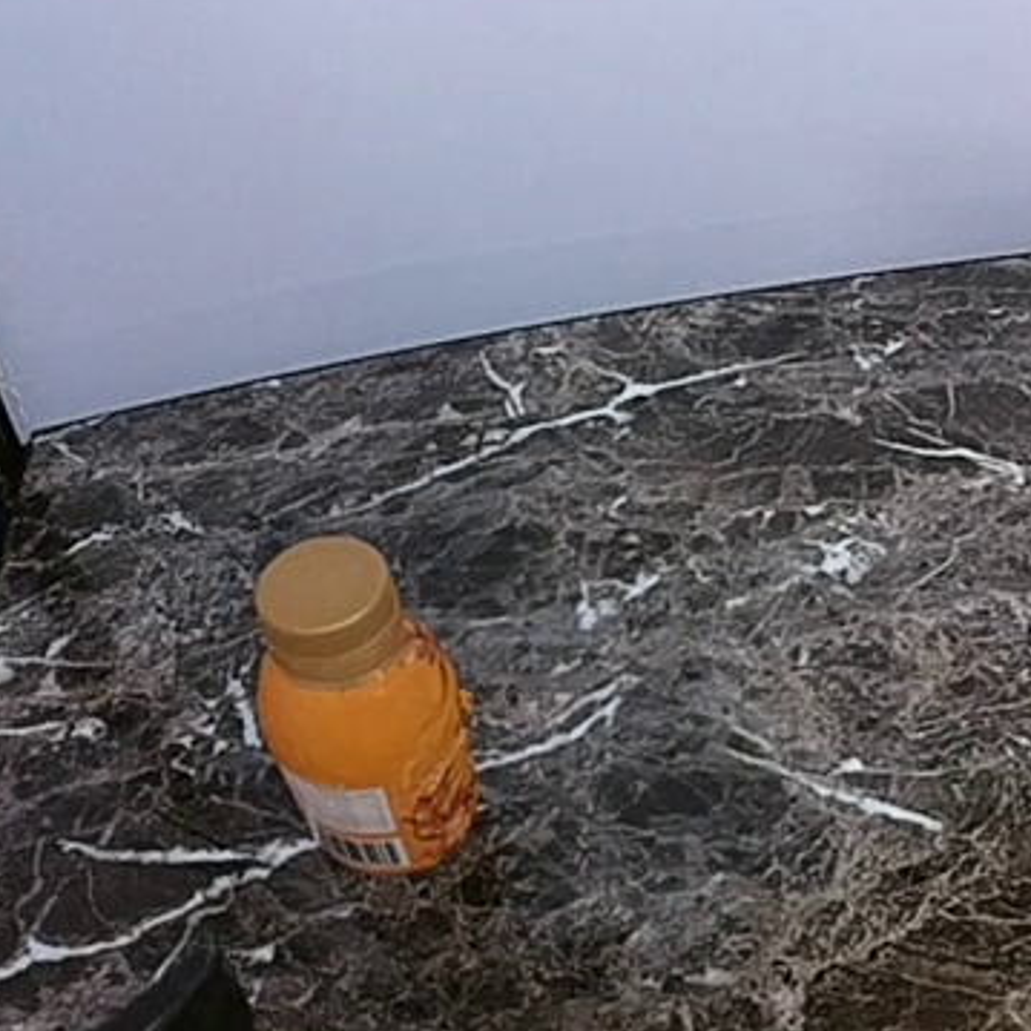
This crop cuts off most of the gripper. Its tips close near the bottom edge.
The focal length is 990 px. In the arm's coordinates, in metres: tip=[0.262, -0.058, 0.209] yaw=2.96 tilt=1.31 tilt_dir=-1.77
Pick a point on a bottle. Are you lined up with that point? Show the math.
Bottle: pixel (363, 702)
Spot straight below the gripper: below the picture
Error right in the picture: about -0.078 m
Error up in the picture: about 0.132 m
Picture right, in the arm's axes = (cos(yaw), sin(yaw)) = (cos(2.96), sin(2.96)) = (-0.984, 0.181)
Picture up, in the arm's axes = (-sin(yaw), cos(yaw)) = (-0.181, -0.984)
Move = error right * picture right + error up * picture up = -0.078 * (-0.984, 0.181) + 0.132 * (-0.181, -0.984) = (0.053, -0.144) m
Target = tip + move = (0.262, -0.058) + (0.053, -0.144) = (0.315, -0.202) m
Distance to move = sqrt(0.053^2 + (-0.144)^2) = 0.153 m
Lined up (within 0.02 m)? 0.153 >= 0.02, so no
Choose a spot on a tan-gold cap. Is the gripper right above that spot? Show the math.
Tan-gold cap: pixel (331, 613)
Spot straight below the gripper: below the picture
Error right in the picture: about -0.084 m
Error up in the picture: about 0.139 m
Picture right, in the arm's axes = (cos(yaw), sin(yaw)) = (cos(2.96), sin(2.96)) = (-0.984, 0.181)
Picture up, in the arm's axes = (-sin(yaw), cos(yaw)) = (-0.181, -0.984)
Move = error right * picture right + error up * picture up = -0.084 * (-0.984, 0.181) + 0.139 * (-0.181, -0.984) = (0.057, -0.152) m
Target = tip + move = (0.262, -0.058) + (0.057, -0.152) = (0.319, -0.210) m
Distance to move = sqrt(0.057^2 + (-0.152)^2) = 0.162 m
Lined up (within 0.02 m)? 0.162 >= 0.02, so no
